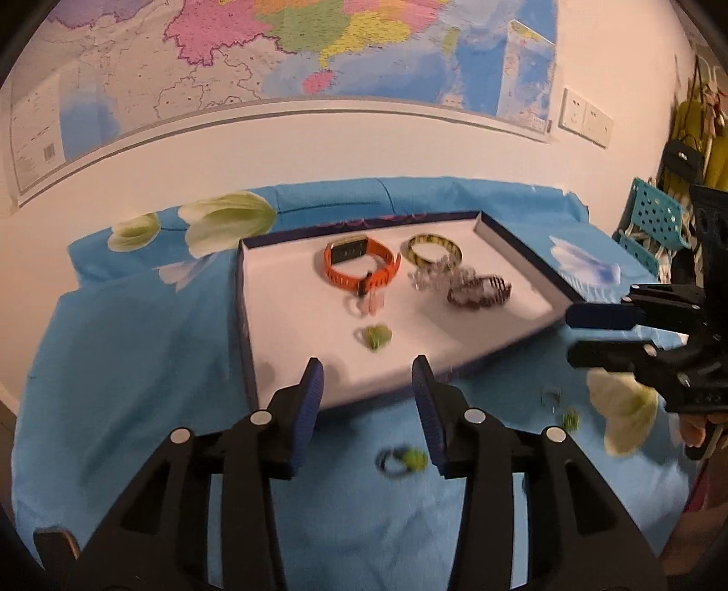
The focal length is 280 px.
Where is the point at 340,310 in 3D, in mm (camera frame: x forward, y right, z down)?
(227, -21, 14)

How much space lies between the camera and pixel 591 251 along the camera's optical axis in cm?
35.8

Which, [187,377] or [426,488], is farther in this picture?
[187,377]

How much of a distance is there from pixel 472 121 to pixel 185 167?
0.399 metres

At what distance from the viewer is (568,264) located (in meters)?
0.315

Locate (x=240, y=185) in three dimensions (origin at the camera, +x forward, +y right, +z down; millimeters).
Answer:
(303, -155, -133)

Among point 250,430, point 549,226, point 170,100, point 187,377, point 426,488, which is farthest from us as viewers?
point 549,226

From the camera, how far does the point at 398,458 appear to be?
14.2 cm

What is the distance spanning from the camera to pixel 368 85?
0.271 m

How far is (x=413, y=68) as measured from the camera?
0.267m

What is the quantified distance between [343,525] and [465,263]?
26.6cm

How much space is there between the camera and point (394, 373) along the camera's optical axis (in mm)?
187

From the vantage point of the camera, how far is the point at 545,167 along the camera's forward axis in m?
0.433

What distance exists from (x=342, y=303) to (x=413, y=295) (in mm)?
63

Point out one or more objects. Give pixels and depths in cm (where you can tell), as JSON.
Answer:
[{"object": "dark bead bracelet", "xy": [478, 291]}, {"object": "orange watch", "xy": [359, 266], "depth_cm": 27.1}, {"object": "clear bead bracelet", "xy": [430, 275]}, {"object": "teal perforated basket", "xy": [655, 213]}, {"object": "shallow white-floored tray", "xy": [291, 363], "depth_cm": 18.6}, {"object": "white wall socket", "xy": [579, 113]}]

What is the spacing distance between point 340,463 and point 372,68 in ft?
1.269

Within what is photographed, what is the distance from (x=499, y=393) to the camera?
177 millimetres

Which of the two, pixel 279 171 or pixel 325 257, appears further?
pixel 279 171
